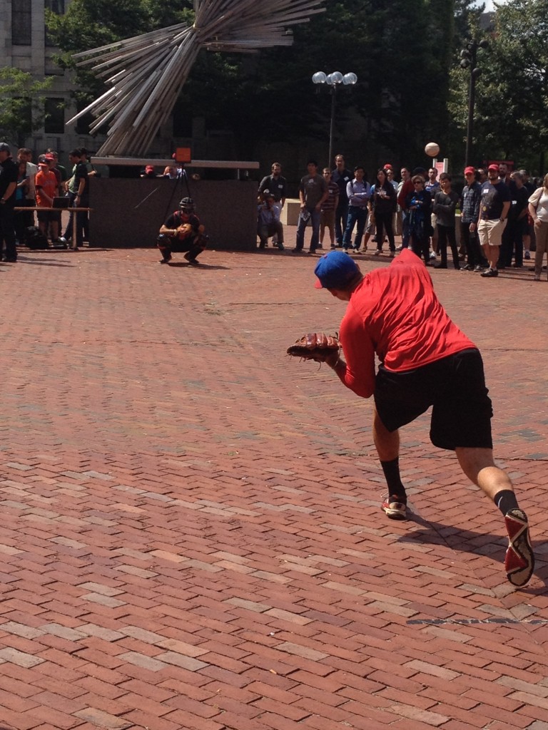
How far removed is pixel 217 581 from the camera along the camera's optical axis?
189 inches

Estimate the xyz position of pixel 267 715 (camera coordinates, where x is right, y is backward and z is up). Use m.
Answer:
(-0.02, -3.56, -1.17)

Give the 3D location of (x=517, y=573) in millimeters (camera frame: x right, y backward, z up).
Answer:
(1079, -4734, -924)

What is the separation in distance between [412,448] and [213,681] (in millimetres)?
3844

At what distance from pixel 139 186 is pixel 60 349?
10.5 metres

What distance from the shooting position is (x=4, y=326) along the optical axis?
11820mm

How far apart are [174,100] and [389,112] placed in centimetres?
3542

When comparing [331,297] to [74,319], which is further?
[331,297]

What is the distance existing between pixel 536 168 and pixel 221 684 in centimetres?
5269

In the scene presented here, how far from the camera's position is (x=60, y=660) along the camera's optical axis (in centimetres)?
391

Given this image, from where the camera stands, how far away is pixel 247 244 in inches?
826

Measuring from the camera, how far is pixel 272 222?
20.9 m

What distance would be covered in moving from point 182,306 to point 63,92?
46.4m

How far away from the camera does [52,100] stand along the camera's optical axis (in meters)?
57.2

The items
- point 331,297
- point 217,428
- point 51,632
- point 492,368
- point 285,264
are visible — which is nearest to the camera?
point 51,632

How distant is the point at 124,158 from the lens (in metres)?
20.9

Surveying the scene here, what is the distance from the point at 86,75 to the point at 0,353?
45.0 meters

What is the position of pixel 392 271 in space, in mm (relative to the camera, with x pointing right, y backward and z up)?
(588, -5328, 468)

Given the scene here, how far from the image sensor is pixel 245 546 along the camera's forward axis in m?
5.28

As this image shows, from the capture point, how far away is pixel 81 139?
186 feet

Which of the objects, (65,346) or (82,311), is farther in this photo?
(82,311)

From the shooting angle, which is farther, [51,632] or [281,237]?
[281,237]

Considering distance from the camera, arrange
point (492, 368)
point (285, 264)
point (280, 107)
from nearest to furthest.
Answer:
point (492, 368)
point (285, 264)
point (280, 107)
